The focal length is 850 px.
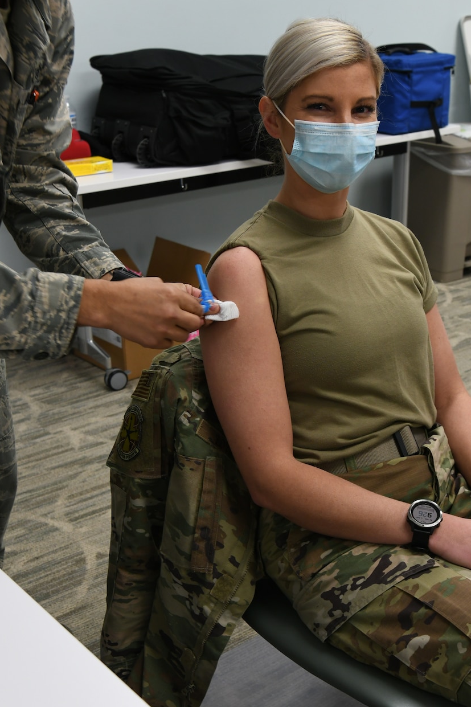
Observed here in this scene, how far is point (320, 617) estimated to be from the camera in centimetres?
110

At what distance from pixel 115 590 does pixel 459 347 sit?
245cm

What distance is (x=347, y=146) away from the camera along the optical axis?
51.0 inches

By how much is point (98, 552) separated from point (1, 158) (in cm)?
121

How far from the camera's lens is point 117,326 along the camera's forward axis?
3.55 feet

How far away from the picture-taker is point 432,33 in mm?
4576

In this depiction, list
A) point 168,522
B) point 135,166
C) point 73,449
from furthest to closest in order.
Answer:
point 135,166, point 73,449, point 168,522

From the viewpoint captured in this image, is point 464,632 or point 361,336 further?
point 361,336

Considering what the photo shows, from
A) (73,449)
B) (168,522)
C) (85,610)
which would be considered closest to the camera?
(168,522)

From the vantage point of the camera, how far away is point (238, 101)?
326cm

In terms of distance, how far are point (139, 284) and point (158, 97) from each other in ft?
7.61

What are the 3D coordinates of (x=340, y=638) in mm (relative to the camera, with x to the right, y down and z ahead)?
(137, 373, 1082)

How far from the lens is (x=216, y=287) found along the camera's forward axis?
121 centimetres

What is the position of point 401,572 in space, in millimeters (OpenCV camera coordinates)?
(217, 286, 1082)

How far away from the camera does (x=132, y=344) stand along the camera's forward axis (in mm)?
3212

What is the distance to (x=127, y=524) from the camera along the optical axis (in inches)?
48.8

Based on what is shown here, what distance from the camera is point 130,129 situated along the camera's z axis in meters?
3.27

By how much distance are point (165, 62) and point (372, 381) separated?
242 cm

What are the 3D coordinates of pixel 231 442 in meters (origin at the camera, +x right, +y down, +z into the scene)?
(-0.01, 0.12, 1.17)

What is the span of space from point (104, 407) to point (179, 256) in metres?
0.81

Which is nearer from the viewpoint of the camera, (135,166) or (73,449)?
(73,449)

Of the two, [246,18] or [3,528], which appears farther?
[246,18]

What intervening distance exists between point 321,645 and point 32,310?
1.89ft
